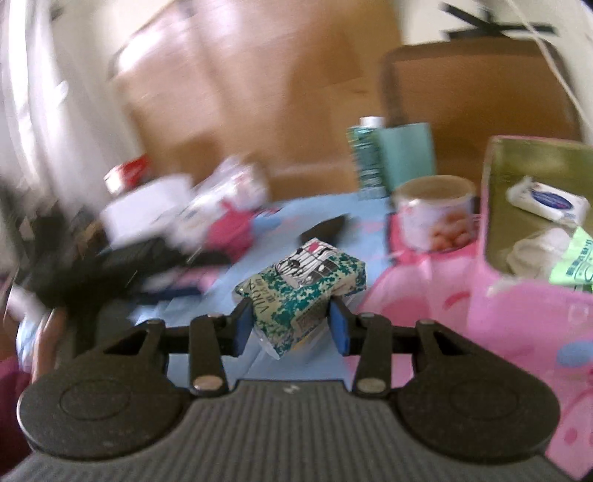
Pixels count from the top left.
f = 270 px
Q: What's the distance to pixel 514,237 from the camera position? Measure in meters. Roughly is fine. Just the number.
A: 0.20
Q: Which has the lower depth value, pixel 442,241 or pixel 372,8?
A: pixel 442,241
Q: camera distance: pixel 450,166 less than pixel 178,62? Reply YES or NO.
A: YES
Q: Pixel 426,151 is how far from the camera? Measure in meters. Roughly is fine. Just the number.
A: 0.33
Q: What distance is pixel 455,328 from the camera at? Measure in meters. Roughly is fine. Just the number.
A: 0.15
